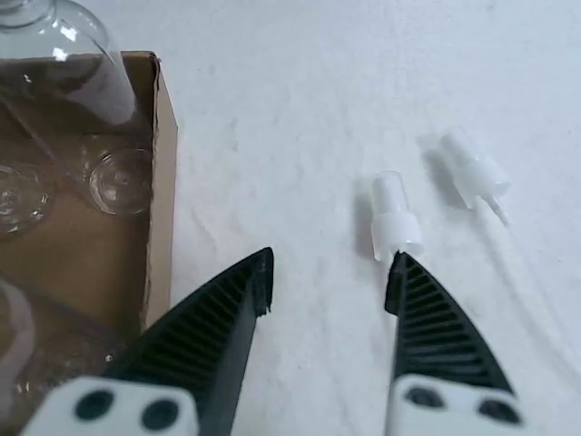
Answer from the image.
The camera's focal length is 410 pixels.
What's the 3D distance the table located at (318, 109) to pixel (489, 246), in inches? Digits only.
4.7
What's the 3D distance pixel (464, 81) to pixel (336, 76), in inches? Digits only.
3.2
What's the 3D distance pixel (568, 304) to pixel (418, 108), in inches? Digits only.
5.2
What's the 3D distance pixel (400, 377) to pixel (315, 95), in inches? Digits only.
7.7
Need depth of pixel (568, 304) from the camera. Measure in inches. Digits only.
7.6
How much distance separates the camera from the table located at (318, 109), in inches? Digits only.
9.5
